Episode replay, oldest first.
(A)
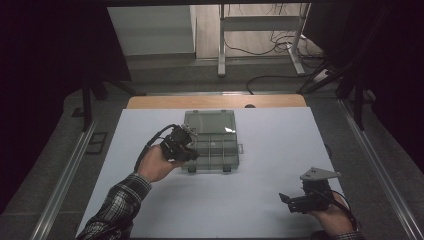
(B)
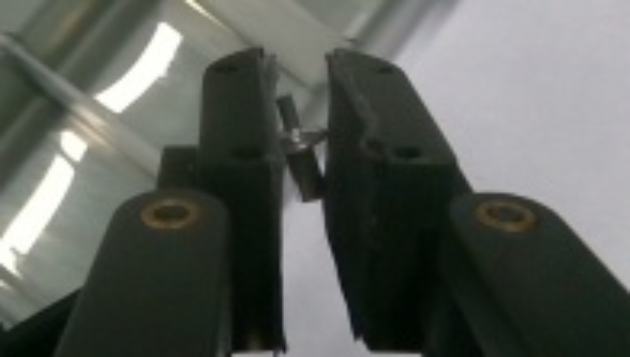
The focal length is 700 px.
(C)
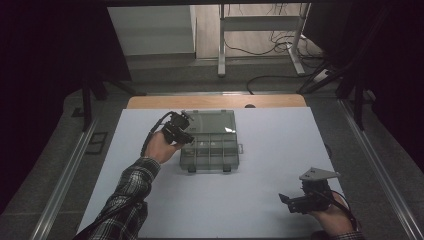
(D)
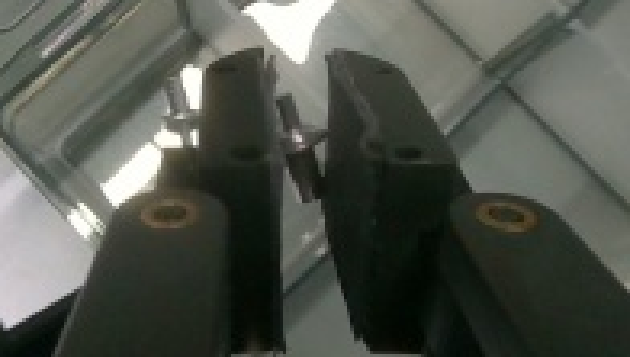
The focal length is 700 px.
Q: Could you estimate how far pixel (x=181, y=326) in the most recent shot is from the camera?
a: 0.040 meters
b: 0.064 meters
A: b
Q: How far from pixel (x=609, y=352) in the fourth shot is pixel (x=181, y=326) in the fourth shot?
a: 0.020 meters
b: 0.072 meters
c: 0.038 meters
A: c
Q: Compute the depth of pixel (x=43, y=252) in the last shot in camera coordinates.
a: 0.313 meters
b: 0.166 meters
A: b
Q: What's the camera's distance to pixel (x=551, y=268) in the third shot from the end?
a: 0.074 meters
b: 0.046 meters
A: a
